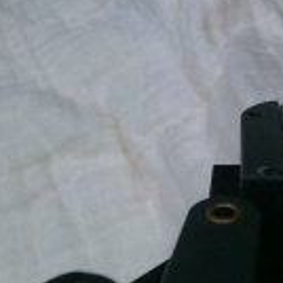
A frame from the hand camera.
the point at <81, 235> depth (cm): 16.3
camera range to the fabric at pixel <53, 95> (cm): 19.6
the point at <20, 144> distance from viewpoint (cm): 18.9
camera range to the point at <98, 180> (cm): 17.1
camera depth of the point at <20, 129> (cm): 19.2
